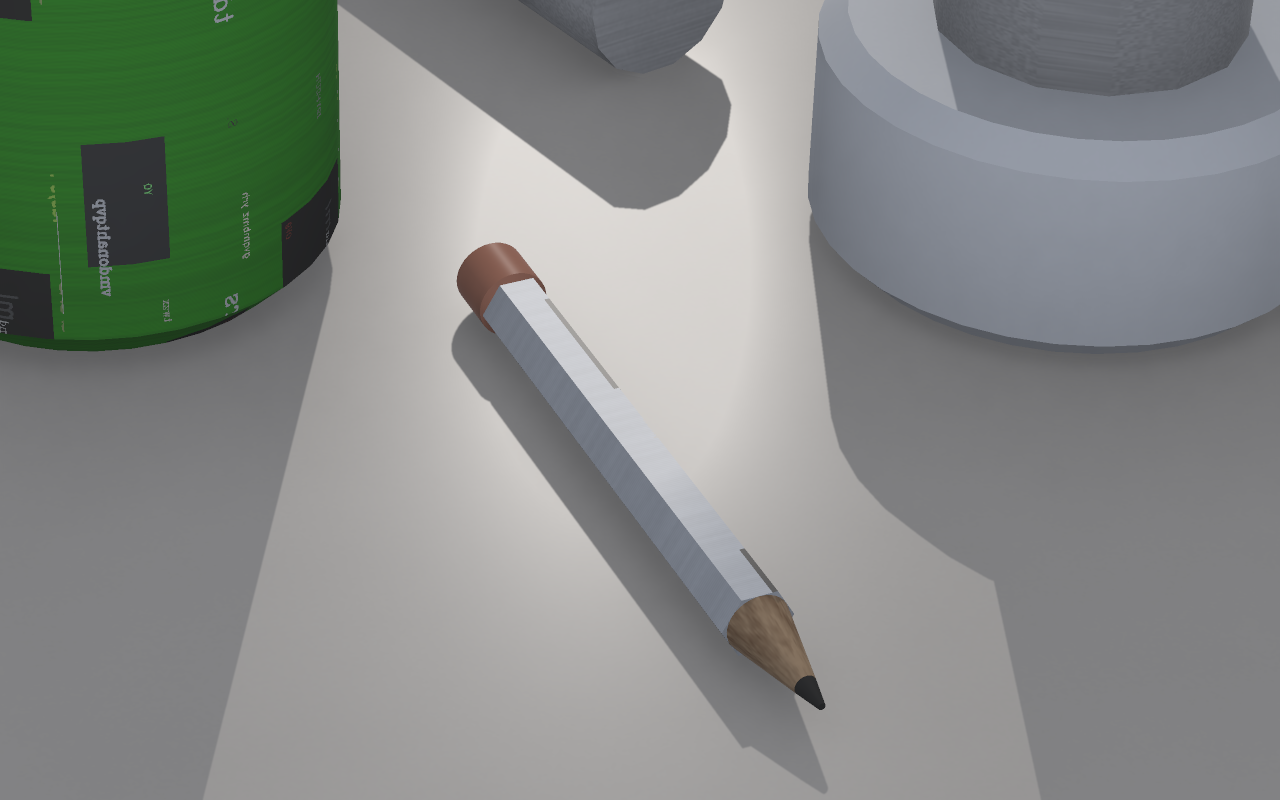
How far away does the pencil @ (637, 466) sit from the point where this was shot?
approx. 49.4 centimetres
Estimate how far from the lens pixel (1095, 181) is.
approx. 51.4 centimetres
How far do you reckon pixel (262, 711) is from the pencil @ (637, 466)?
approx. 6.1 centimetres
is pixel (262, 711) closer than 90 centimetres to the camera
yes
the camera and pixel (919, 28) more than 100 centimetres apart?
no
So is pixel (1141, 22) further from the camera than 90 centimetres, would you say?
no
